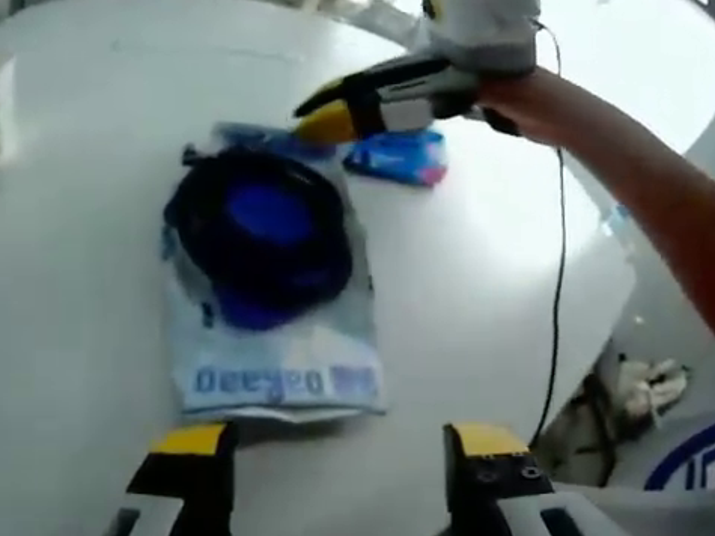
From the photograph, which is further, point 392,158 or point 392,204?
point 392,158

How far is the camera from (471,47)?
154mm

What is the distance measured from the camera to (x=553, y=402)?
245mm

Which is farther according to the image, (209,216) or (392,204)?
(392,204)

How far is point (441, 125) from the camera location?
0.528 meters

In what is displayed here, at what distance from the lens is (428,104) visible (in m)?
0.190

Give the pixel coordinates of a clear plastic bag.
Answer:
[273,345]

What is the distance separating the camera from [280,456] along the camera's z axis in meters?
0.125

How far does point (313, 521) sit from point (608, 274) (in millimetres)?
902

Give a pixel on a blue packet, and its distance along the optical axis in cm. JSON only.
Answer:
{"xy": [398, 158], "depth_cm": 32.3}

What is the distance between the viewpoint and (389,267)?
23.4cm

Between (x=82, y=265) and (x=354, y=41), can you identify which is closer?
(x=82, y=265)

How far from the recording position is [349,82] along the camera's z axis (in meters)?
0.222

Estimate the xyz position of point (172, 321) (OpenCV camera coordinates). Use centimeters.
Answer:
(-8.8, 2.4, 13.2)

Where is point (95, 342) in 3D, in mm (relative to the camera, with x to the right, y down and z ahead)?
(-123, 33, 110)

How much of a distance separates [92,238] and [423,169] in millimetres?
311

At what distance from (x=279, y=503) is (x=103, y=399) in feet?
0.305

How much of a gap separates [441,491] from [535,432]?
119 mm

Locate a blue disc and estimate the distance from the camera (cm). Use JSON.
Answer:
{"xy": [262, 226], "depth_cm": 18.3}

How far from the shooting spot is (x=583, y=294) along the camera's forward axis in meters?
0.444
